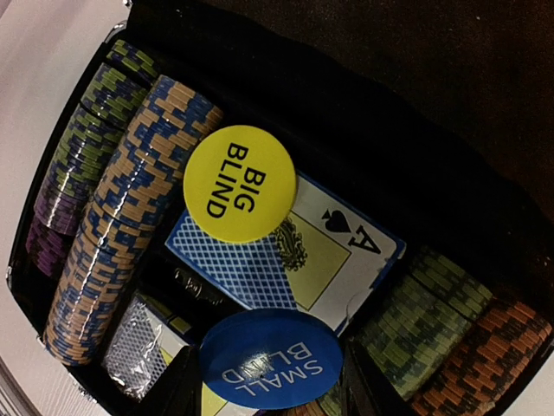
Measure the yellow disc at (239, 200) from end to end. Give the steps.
Physical size ≈ 4.9 cm
Edges: (239, 126), (239, 243)
Size in pixels = 243 - 126 = 117 px
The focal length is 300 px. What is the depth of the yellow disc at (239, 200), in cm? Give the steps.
Distance = focal length × physical size / size in pixels = 300 × 4.9 / 117 = 12.6 cm
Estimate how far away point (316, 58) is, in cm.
10.8
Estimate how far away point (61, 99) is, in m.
0.191
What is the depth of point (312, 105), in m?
0.109
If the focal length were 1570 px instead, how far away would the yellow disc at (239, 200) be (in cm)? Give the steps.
Distance = focal length × physical size / size in pixels = 1570 × 4.9 / 117 = 65.8 cm
